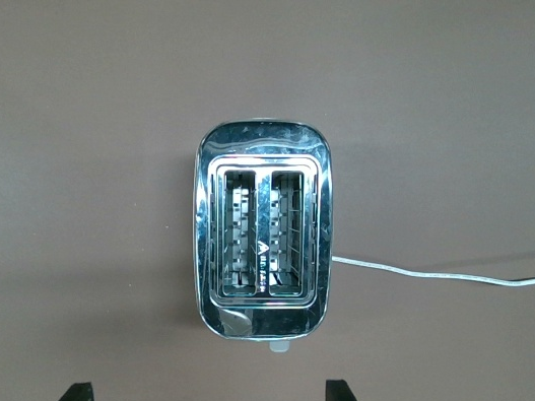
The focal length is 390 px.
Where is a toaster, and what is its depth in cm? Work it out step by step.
Pixel: (262, 232)
Endpoints: (262, 120), (262, 339)
Apparent size = 339 − 120 = 219 px
Real size ≈ 24.7 cm
Depth = focal length × real size ÷ apparent size = 390 × 24.7 ÷ 219 = 44.0 cm
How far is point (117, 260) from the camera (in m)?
0.626
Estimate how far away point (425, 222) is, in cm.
61.8
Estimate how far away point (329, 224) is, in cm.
44.3
